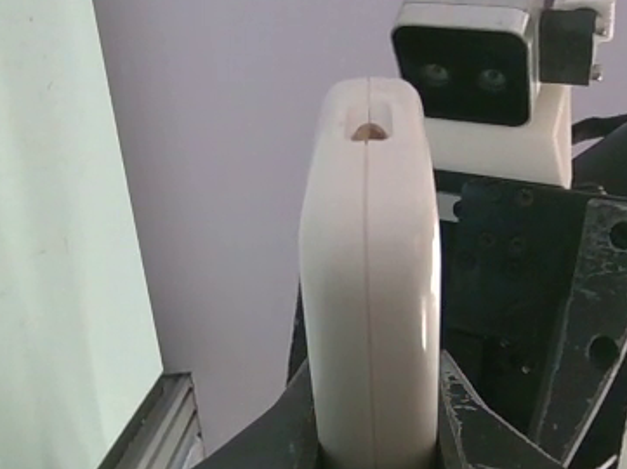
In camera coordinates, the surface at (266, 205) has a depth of 76.5 centimeters.
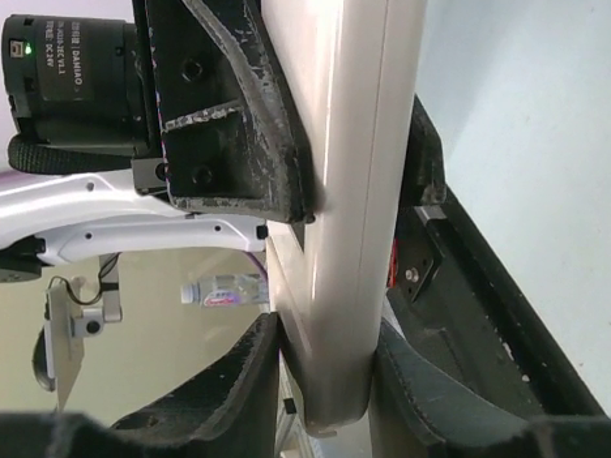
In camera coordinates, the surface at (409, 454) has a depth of 6.7 centimeters.
